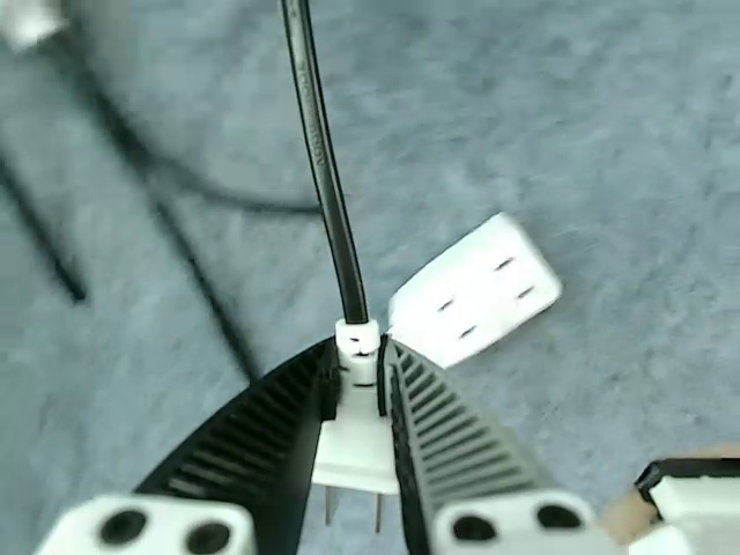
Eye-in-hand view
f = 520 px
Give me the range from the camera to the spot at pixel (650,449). About 21.0 centimeters.
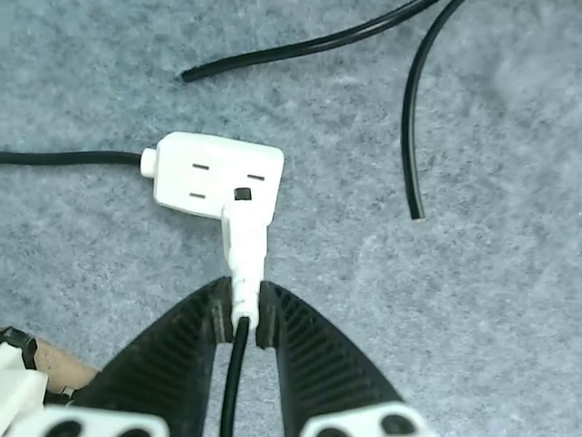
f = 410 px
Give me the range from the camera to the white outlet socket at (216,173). About 16.5 centimeters.
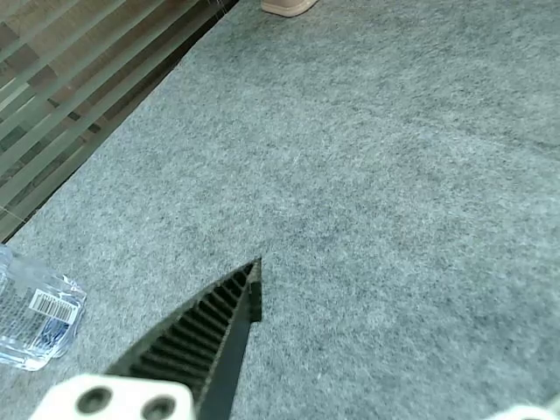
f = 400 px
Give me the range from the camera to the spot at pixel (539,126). About 20.0 centimeters.
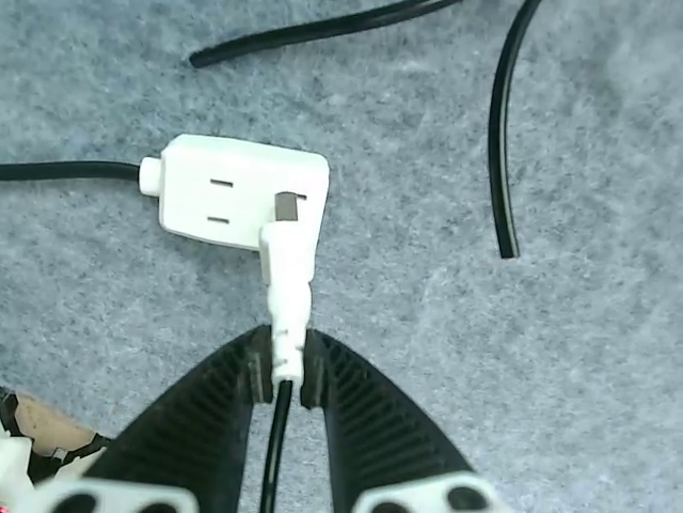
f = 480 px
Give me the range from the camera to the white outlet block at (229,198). About 15.1 centimeters.
